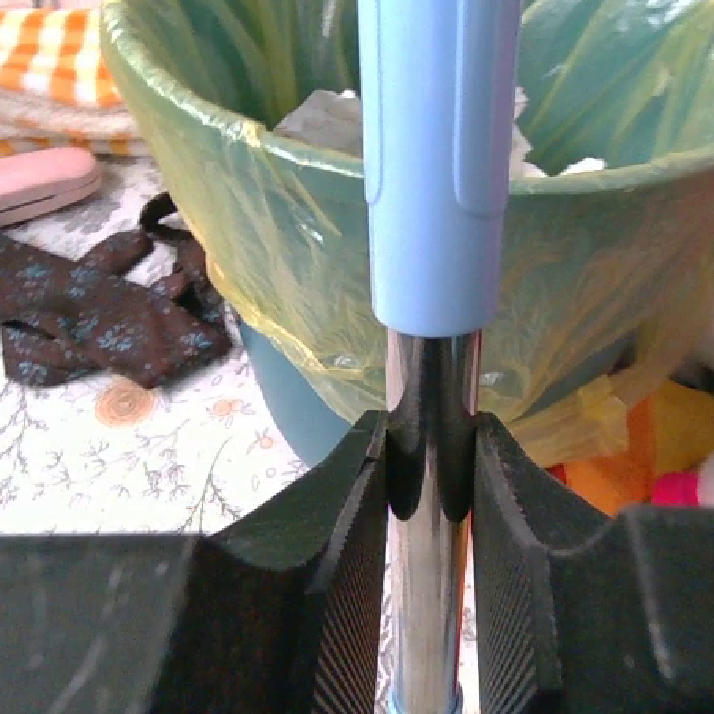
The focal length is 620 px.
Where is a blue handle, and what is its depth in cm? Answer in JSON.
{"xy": [435, 19], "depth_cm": 8.5}
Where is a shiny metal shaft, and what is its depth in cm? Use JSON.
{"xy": [432, 374], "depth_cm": 11.3}
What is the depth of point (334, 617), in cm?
6.8
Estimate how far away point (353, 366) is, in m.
0.22
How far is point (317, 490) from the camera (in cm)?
9.4
